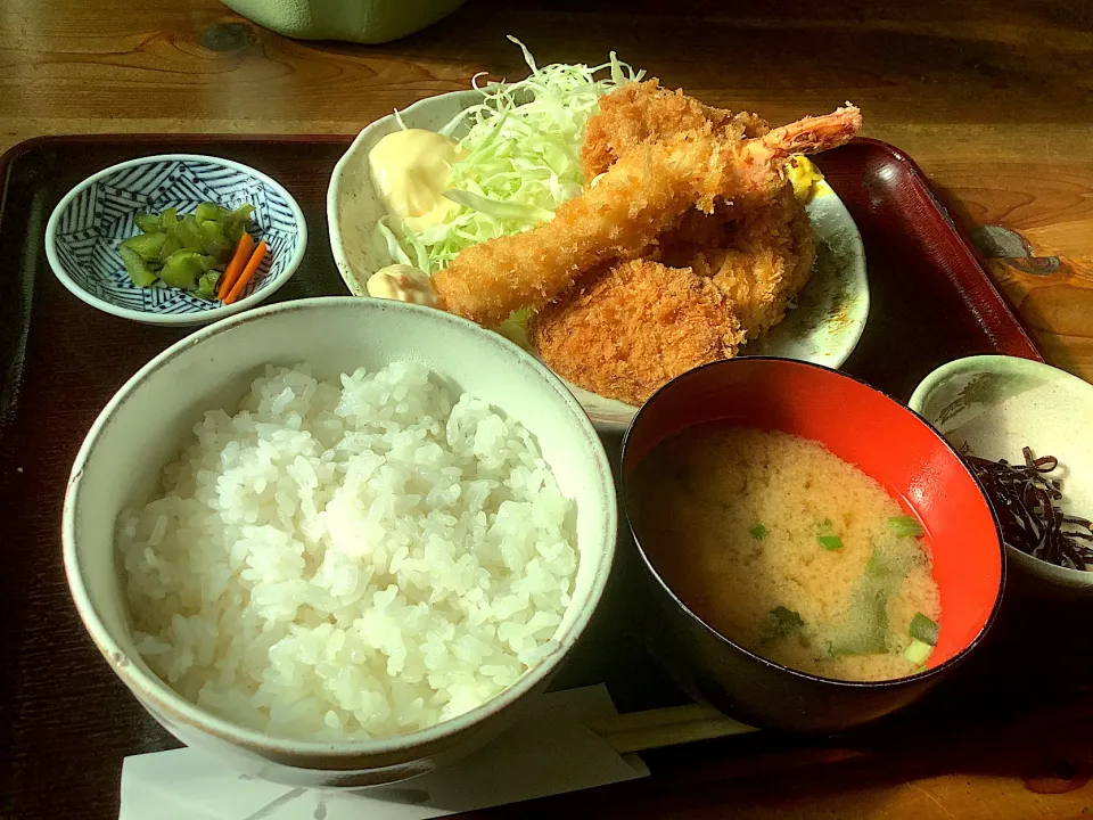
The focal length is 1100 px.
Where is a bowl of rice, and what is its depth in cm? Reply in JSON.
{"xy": [340, 539], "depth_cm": 28.4}
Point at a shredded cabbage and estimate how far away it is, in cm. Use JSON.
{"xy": [511, 157], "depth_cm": 43.0}
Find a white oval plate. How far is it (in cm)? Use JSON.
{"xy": [791, 337], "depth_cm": 39.3}
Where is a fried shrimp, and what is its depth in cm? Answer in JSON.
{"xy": [627, 213], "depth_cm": 36.8}
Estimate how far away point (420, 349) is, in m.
0.310
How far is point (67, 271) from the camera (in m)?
0.371
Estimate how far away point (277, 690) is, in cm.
26.0
